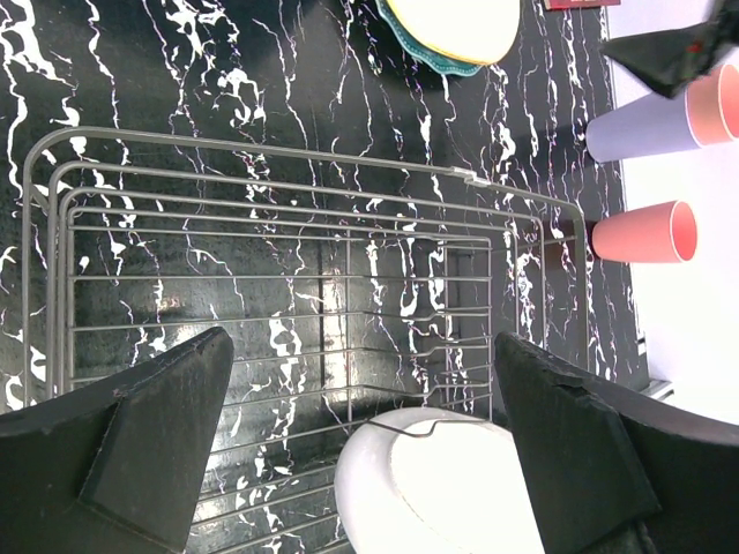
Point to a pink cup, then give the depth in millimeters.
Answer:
(647,231), 546 millimeters

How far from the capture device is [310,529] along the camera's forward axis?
36.8 cm

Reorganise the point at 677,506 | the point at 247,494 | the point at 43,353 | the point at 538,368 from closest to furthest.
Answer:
the point at 677,506 < the point at 538,368 < the point at 43,353 < the point at 247,494

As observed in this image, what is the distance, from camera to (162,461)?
3.87 inches

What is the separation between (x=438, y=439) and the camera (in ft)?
1.171

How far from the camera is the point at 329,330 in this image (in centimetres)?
38.4

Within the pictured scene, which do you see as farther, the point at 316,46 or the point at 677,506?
the point at 316,46

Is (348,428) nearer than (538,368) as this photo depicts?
No

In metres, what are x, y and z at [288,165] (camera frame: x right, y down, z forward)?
(-0.068, -0.094, 0.366)

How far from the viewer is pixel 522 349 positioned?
127mm

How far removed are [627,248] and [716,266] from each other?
0.208 metres

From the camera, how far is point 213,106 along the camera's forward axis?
0.333 meters

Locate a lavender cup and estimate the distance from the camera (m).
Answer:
(635, 127), 0.555 m

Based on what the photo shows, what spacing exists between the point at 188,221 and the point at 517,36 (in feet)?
1.493

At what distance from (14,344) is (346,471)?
222mm

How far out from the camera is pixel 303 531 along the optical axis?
1.195ft

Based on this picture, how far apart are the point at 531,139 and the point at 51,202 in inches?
19.53

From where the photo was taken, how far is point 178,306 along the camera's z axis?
31.5 centimetres

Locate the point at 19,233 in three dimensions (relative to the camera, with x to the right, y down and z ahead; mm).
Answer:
(-210, -28, 266)
